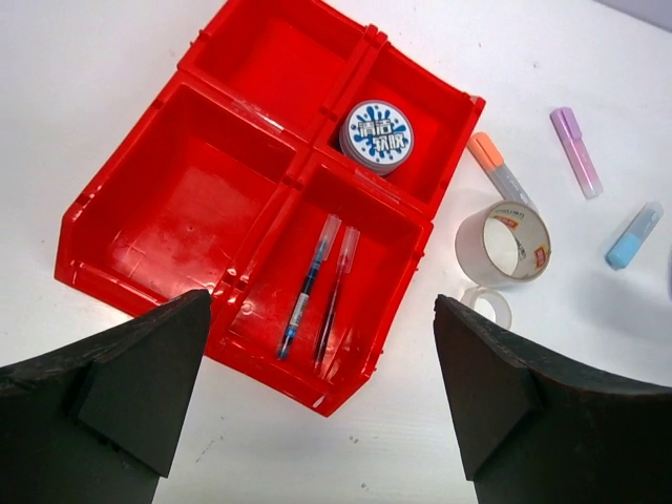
So is the roll at (377, 134) left of the fingers, or right of them? Answer in a sentence.
Answer: The answer is right.
how far forward along the gripper's pointing direction is the tray at (168, 210) relative to the finger tips
Tell me briefly.
Answer: 0.18 meters ahead.
If I wanted my jaws lined up with the tray at (168, 210), how far would I slide sideways? Tell me briefly.
Answer: 0.14 meters left, more or less.
if the hand moves 0.13 meters straight ahead, does it still fall short of the roll at (377, 134)
Write 1 for yes and 0 for no.
Answer: 1
